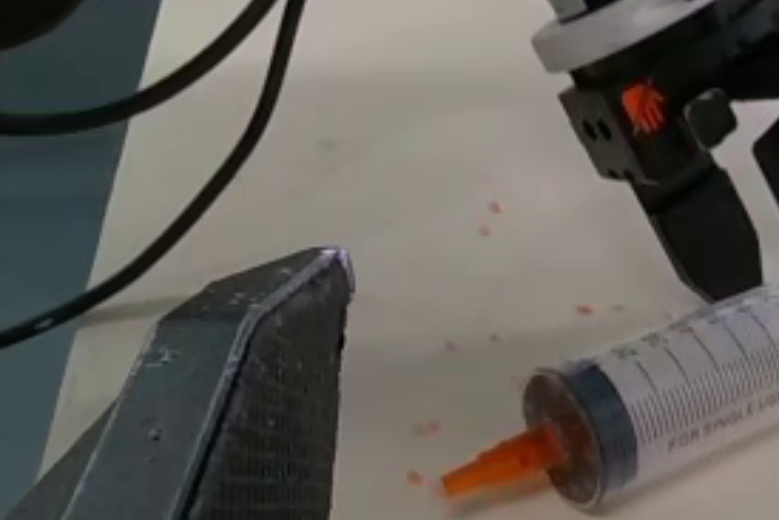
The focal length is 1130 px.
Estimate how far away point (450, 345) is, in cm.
31.5
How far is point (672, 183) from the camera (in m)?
0.303
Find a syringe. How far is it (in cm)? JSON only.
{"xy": [621, 419], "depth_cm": 27.8}
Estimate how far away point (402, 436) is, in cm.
29.1
